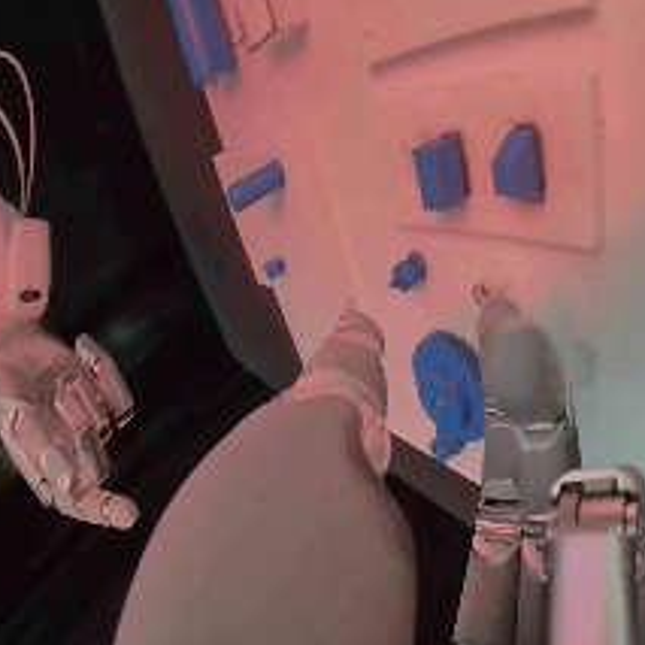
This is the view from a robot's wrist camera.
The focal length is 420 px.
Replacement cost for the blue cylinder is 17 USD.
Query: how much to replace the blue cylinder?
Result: 17 USD
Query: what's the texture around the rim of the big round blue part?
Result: Ridged, with small teeth
Query: closer to camera: the blue gear at (446, 389) or the surface at (377, 13)?
Result: The surface at (377, 13)
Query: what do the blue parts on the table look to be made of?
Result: They look like they're made of plastic.
Query: Taking the surface at (277, 4) as the reference, how far behind it is the surface at (101, 604) in depth?
Result: 70.2cm
Query: Is the surface at (428, 162) at less than 9cm from the camera?
Result: No
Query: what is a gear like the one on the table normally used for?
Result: It meshes with other toothed parts to transmit rotation.
